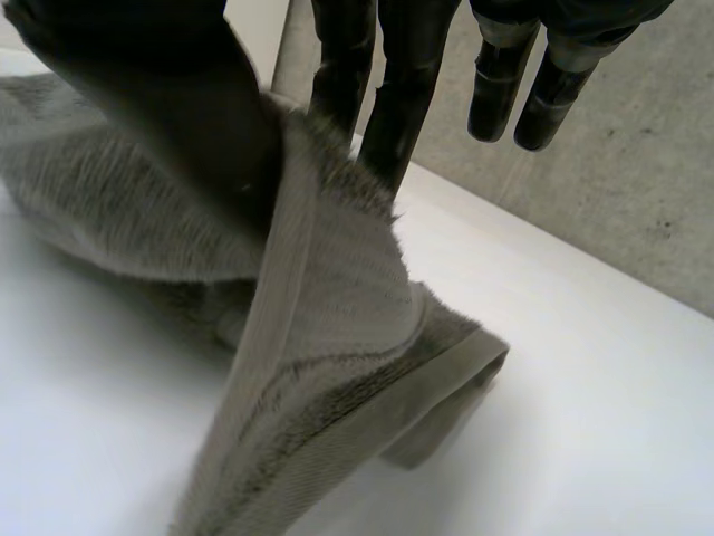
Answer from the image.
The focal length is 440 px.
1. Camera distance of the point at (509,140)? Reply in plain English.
65.1 centimeters or so.
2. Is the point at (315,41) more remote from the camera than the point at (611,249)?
Yes
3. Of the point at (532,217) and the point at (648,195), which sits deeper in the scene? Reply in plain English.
The point at (532,217) lies farther out.
